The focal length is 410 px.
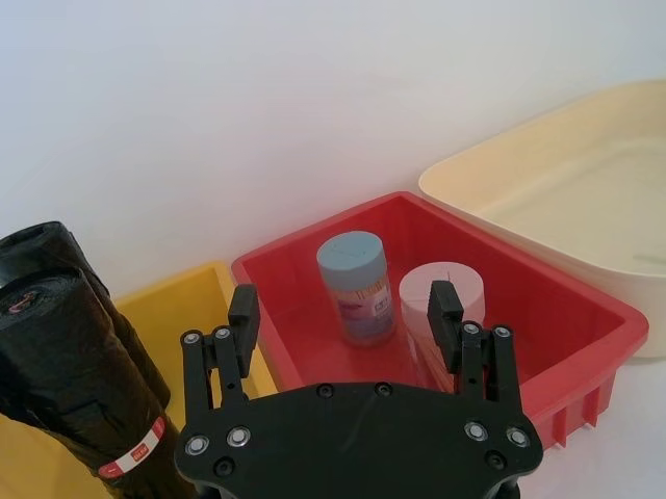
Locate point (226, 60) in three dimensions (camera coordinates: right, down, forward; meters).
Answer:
(-0.087, -0.157, 0.335)

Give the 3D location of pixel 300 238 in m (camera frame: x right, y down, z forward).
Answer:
(-0.029, -0.011, 0.374)

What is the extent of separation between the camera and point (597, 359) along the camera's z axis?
20.9cm

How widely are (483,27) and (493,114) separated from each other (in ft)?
0.321

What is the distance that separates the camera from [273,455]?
0.323ft

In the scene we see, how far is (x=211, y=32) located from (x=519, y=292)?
0.309 metres

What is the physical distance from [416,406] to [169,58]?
1.048ft

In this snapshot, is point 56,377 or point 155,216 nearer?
point 56,377

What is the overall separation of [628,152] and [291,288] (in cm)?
43.5

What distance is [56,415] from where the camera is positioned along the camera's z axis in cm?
17.7

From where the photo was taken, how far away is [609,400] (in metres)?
0.243

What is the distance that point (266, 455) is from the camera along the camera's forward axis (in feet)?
0.323

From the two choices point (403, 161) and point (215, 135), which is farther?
point (403, 161)

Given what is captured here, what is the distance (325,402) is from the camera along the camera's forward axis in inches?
4.34

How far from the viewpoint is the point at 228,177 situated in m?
0.367

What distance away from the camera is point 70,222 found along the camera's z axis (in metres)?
0.320

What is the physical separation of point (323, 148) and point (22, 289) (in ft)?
0.918

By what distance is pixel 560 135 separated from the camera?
1.551 ft

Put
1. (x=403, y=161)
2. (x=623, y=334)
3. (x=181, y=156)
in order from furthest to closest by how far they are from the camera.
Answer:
(x=403, y=161), (x=181, y=156), (x=623, y=334)

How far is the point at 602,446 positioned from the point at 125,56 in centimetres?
41.2

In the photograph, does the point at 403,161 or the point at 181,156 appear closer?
the point at 181,156

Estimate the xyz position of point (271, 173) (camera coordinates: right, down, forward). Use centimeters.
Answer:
(-5.7, -7.3, 38.5)

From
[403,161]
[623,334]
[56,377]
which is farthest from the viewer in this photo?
[403,161]
